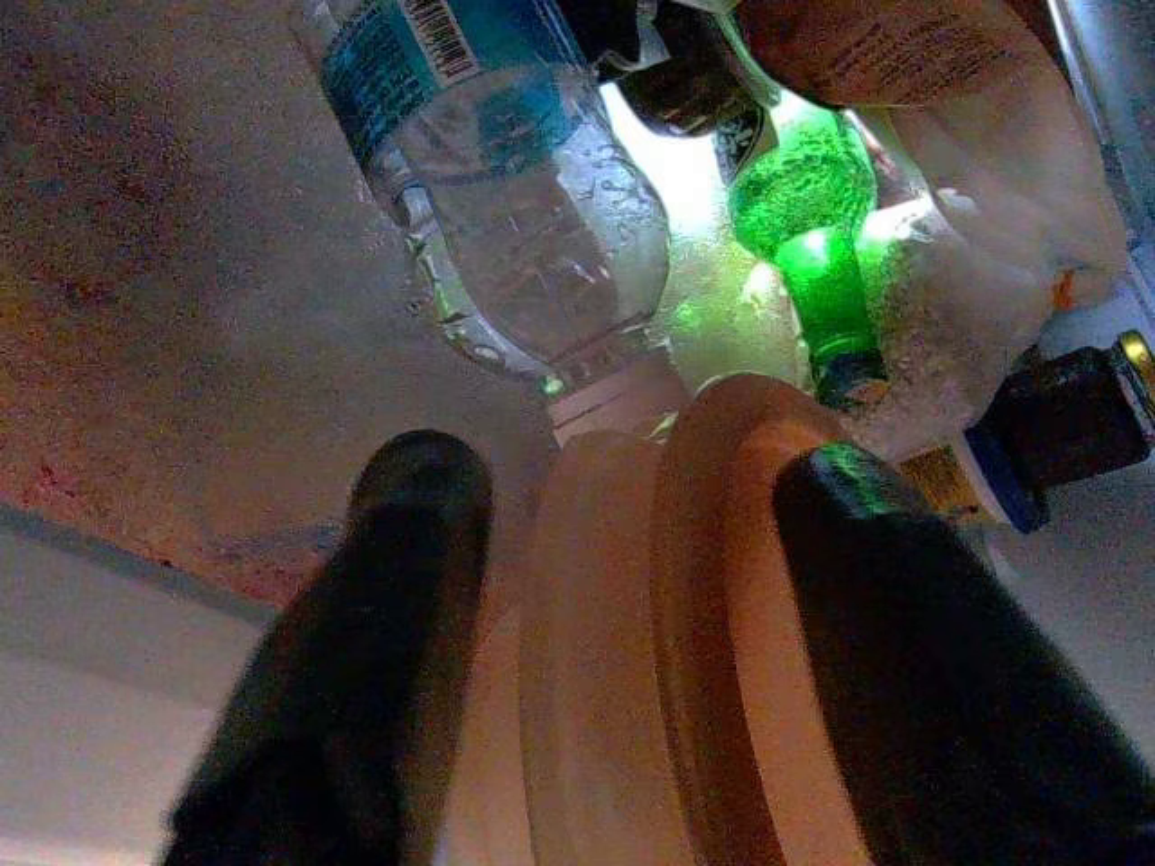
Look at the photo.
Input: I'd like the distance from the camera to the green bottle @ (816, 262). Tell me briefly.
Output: Approximately 0.310 m.
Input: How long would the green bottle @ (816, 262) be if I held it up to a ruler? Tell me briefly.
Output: Looks like 0.078 m.
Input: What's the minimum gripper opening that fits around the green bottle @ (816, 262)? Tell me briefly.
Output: Around 0.027 m across.
